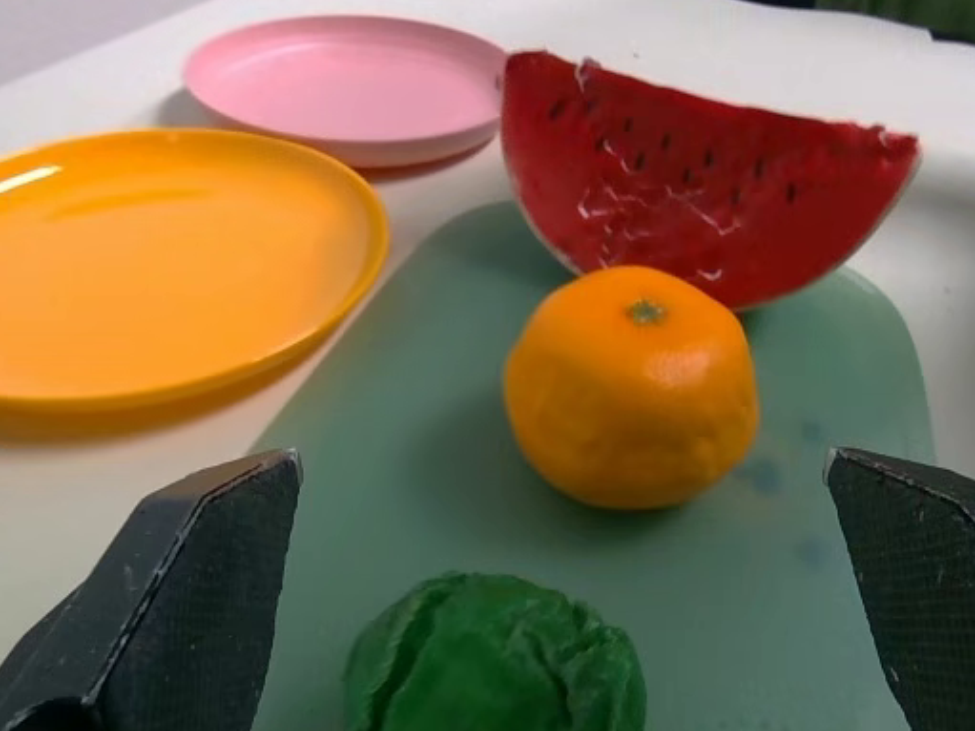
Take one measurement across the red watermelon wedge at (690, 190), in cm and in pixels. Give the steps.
Physical size ≈ 13.8 cm
Edges: (505, 149), (870, 231)
Size in the image = sqrt((870 - 505)^2 + (231 - 149)^2) = 374 px
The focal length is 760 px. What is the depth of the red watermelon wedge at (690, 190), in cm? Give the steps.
Depth = focal length * physical size / size in the image = 760 * 13.8 / 374 = 28.0 cm
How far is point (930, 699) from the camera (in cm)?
7.8
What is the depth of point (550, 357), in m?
0.203
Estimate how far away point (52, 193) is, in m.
0.332
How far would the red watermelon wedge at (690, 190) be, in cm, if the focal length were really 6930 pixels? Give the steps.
Depth = focal length * physical size / size in the image = 6930 * 13.8 / 374 = 255.7 cm
